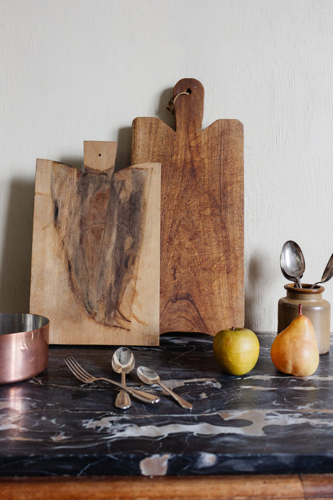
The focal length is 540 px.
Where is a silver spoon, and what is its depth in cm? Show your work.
Location: (123, 368)
Edges: (123, 347), (123, 409)
Size in pixels = 409 - 347 = 62 px
True size ≈ 10.0 cm
Depth = focal length * true size / size in pixels = 540 * 10.0 / 62 = 87.1 cm
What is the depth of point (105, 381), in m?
0.844
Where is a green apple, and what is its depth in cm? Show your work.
Location: (236, 350)
Edges: (225, 329), (248, 372)
Size in pixels = sqrt((248 - 225)^2 + (372 - 329)^2) = 49 px
True size ≈ 7.6 cm
Depth = focal length * true size / size in pixels = 540 * 7.6 / 49 = 83.8 cm
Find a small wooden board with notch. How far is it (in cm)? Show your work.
Location: (97, 250)
Edges: (93, 141), (100, 343)
Size in pixels = sqrt((100 - 93)^2 + (343 - 141)^2) = 202 px
True size ≈ 37.5 cm
Depth = focal length * true size / size in pixels = 540 * 37.5 / 202 = 100.2 cm
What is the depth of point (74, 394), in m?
0.801
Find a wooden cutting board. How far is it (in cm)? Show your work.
Location: (198, 213)
Edges: (185, 78), (207, 332)
Size in pixels = sqrt((207 - 185)^2 + (332 - 78)^2) = 255 px
True size ≈ 49.0 cm
Depth = focal length * true size / size in pixels = 540 * 49.0 / 255 = 103.8 cm
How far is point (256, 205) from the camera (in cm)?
108.9
